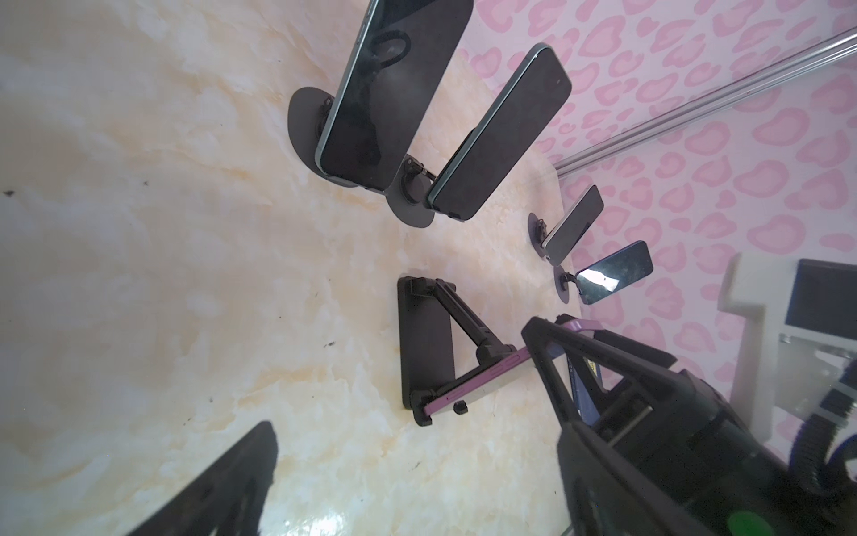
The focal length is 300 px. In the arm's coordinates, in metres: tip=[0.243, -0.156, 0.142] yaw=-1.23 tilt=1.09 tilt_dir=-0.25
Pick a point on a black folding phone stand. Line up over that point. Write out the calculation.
Black folding phone stand: at (310, 101)
Going straight down, the gripper lands at: (248, 419)
Gap right in the image ≈ 0.004 m
Gap up in the image ≈ 0.233 m
Image right, in the arm's axes = (cos(yaw), sin(yaw)) = (cos(-1.23), sin(-1.23)) = (0.334, -0.942)
Image up, in the arm's axes = (-sin(yaw), cos(yaw)) = (0.942, 0.334)
Move = gap right × image right + gap up × image up = 0.004 × (0.334, -0.942) + 0.233 × (0.942, 0.334) = (0.221, 0.074) m
Goal = tip + move = (0.243, -0.156) + (0.221, 0.074) = (0.464, -0.082) m
Distance to move = √(0.221² + 0.074²) = 0.233 m
Already lined up (within 0.02 m)? 0.233 ≥ 0.02, so no
